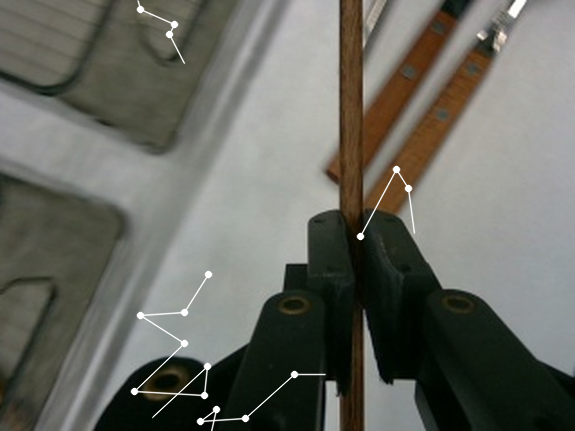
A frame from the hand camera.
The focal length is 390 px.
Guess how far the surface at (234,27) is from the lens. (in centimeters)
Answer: 20.6 cm
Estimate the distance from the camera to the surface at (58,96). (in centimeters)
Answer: 12.9 cm
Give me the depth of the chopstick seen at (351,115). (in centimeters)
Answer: 8.9 cm
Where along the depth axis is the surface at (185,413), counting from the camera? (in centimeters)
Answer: 5.2 cm
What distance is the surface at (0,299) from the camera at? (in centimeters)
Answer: 14.1 cm
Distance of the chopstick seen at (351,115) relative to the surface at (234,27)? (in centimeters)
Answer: 14.5 cm
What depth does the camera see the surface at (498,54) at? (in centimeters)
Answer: 18.5 cm
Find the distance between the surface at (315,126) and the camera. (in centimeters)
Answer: 19.4 cm
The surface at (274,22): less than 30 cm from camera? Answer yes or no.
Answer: yes
